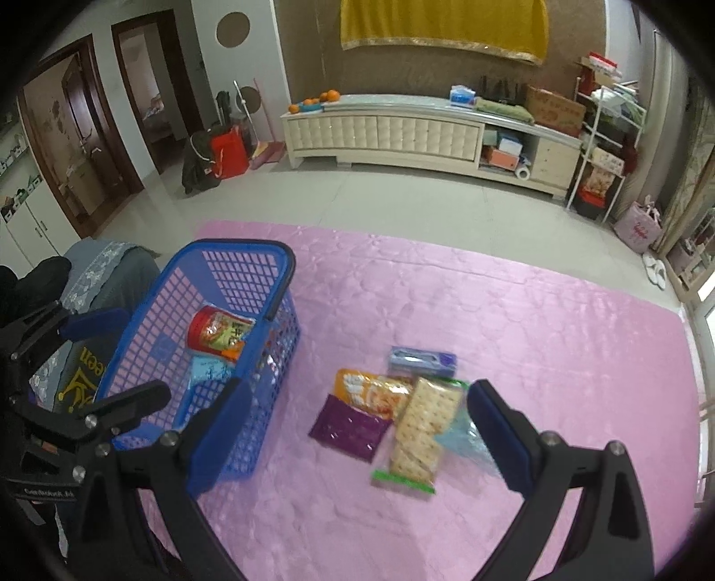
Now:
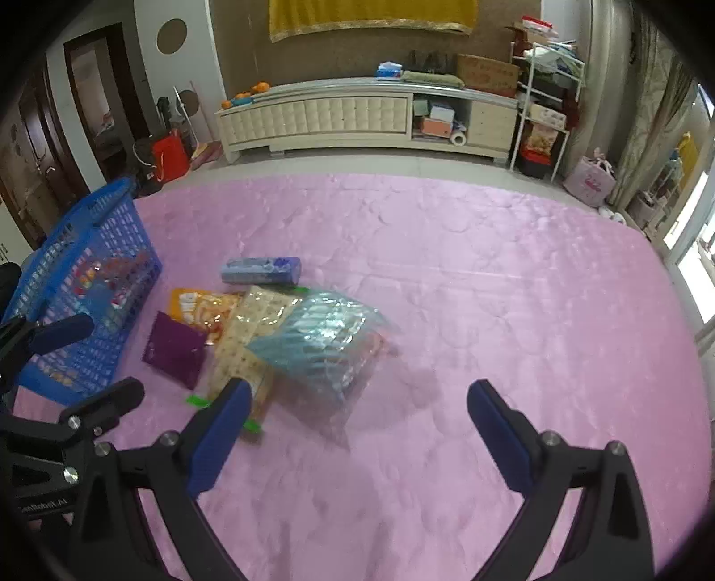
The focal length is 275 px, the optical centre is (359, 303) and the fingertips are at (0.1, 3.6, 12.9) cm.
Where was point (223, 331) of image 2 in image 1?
[395, 415]
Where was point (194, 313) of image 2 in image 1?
[364, 396]
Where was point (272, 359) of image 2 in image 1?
[455, 449]
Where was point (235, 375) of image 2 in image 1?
[418, 456]
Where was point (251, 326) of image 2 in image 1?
[425, 415]
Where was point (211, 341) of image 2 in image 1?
[383, 422]
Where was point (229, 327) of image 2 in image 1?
[405, 415]
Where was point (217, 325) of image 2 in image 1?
[387, 408]
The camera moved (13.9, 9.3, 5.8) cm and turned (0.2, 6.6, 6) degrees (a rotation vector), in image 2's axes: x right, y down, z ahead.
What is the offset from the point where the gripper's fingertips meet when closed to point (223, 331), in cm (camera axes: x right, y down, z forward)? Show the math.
In image 1: (395, 415)
Lens distortion: too large to triangulate
Depth ≈ 21.9 cm
Right of the camera ≈ -12.0 cm
Down from the camera ≈ 2.4 cm
Offset = (right, down, depth) - fingertips = (-12.0, 2.4, 21.9) - (0.1, 3.6, 12.9) = (-12.1, -1.2, 9.0) cm
Between the fingers? no
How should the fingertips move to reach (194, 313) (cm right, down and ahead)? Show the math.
In image 1: (364, 396)
Lens distortion: too large to triangulate
Depth ≈ 22.7 cm
Right of the camera ≈ -15.7 cm
Down from the camera ≈ 0.9 cm
Offset = (right, down, depth) - fingertips = (-15.7, 0.9, 22.7) - (0.1, 3.6, 12.9) = (-15.8, -2.7, 9.8) cm
Between the fingers? no
